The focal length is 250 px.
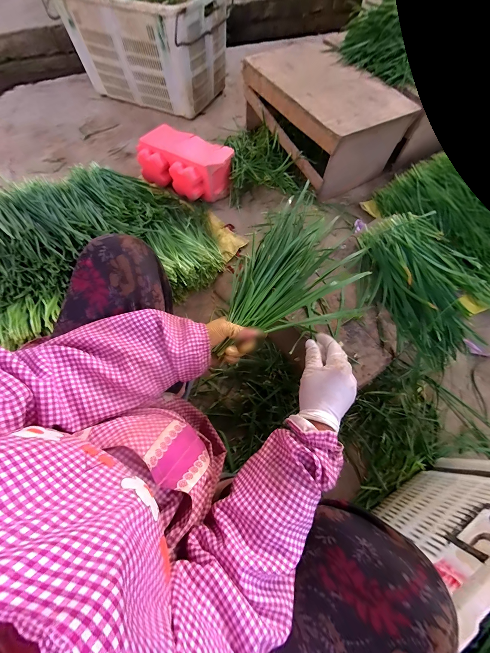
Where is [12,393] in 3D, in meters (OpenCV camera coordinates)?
(-0.236, 0.068, 0.249)

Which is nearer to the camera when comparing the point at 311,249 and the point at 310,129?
the point at 311,249

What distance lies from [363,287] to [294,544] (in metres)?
0.53

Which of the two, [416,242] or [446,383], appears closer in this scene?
[416,242]

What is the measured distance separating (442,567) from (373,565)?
191 millimetres

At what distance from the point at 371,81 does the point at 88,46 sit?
1.31 meters

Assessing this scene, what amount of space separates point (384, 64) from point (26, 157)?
1.51 metres

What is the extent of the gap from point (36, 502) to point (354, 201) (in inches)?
47.58

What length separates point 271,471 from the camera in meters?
0.29

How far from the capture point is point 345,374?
306 millimetres

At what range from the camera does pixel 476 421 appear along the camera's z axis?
68.6cm

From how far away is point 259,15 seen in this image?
1.70m

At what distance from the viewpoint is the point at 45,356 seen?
0.968 feet

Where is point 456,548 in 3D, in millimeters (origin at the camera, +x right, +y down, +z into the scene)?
(317, 332, 367)

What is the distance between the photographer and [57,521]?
0.485 ft

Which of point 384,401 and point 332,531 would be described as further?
point 384,401

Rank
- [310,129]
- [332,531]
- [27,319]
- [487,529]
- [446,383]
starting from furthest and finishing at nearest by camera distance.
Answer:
1. [310,129]
2. [446,383]
3. [27,319]
4. [487,529]
5. [332,531]

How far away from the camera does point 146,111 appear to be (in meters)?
1.26

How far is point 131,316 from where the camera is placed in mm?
342

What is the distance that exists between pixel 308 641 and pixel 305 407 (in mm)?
222

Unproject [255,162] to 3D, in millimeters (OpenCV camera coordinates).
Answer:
(40, -643, 963)

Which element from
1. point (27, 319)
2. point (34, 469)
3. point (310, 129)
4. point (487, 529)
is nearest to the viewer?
point (34, 469)

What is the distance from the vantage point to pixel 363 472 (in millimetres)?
637
